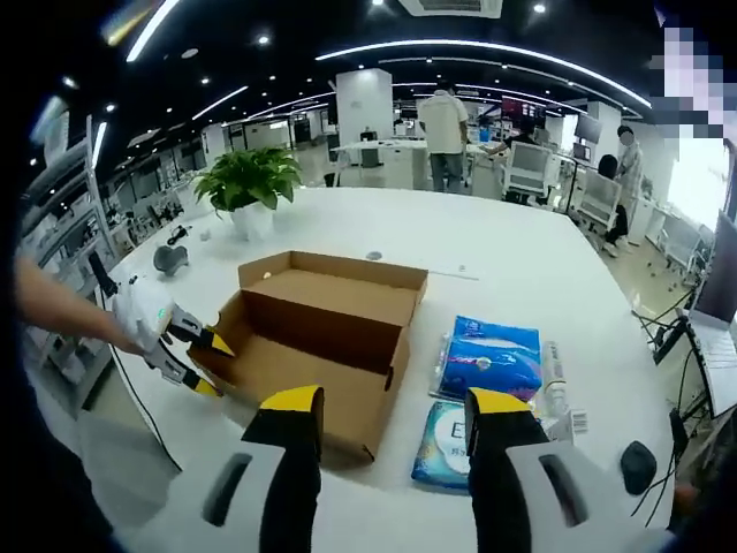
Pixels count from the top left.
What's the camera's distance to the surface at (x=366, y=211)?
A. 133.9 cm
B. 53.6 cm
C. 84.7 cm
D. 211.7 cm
C
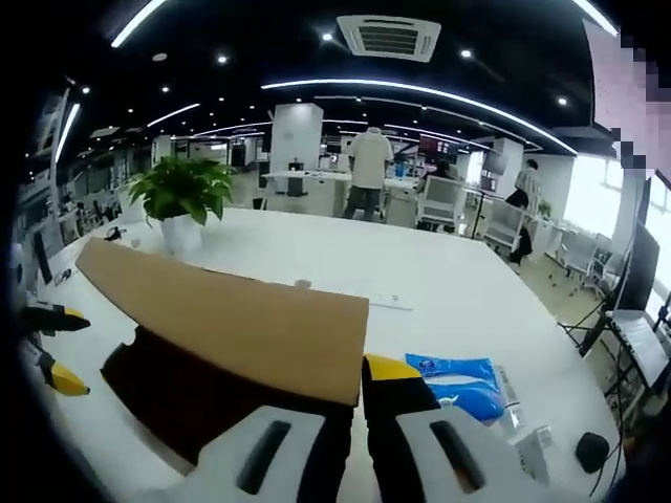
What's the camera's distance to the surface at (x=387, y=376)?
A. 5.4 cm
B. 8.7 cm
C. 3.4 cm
B
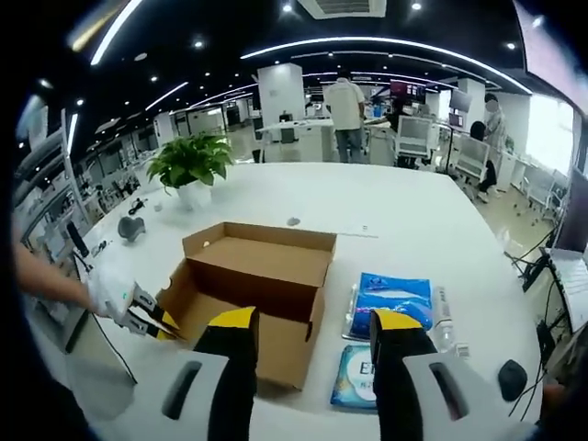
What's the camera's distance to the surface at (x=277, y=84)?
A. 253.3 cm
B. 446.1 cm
B
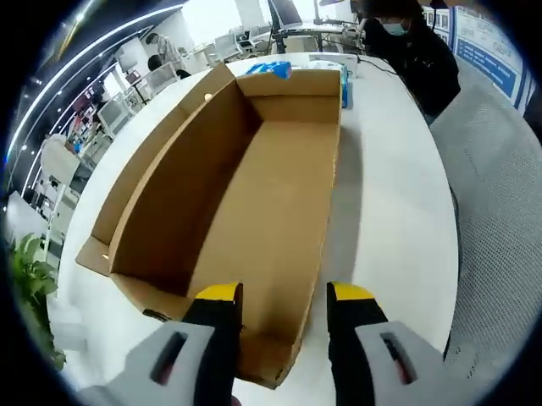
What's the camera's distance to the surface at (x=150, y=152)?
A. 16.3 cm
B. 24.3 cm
B
